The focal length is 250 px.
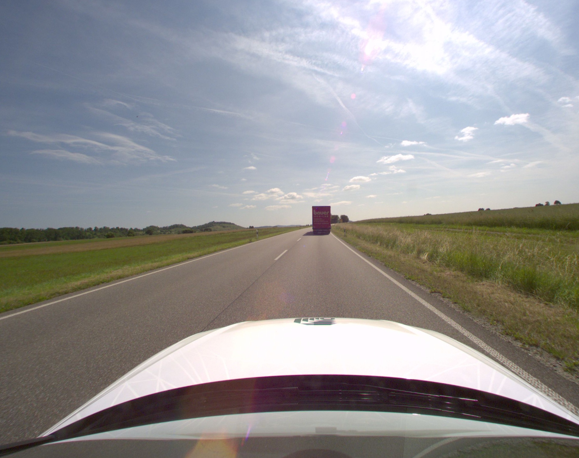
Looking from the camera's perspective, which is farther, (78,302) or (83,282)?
(83,282)

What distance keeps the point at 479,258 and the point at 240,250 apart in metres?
12.2

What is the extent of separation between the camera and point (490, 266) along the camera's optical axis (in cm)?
633

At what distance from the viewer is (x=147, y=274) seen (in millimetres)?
8808

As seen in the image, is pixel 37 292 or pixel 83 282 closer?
pixel 37 292

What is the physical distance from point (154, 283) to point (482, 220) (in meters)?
23.2

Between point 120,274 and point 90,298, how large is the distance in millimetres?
3082

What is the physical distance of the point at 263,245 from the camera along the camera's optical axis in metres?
18.7

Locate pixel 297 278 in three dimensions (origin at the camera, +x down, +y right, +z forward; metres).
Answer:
(1.36, 0.25, 7.07)

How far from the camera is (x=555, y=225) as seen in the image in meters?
12.9

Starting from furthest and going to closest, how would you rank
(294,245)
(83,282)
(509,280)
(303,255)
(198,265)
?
(294,245), (303,255), (198,265), (83,282), (509,280)

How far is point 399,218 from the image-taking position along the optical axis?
40894mm

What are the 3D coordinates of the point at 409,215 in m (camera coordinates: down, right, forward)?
(-2.13, 19.64, 38.99)

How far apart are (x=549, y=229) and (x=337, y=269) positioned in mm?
14299

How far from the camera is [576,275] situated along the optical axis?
4171mm

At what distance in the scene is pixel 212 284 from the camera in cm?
677

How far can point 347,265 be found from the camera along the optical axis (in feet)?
29.3

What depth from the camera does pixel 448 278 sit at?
6236 mm

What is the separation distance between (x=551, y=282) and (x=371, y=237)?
15.2 metres

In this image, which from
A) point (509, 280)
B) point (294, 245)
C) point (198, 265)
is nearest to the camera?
point (509, 280)

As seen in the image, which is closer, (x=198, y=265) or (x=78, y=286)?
(x=78, y=286)

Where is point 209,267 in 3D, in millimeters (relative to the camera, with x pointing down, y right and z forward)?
(1387, -2921, 9614)

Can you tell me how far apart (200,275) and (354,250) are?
864 centimetres
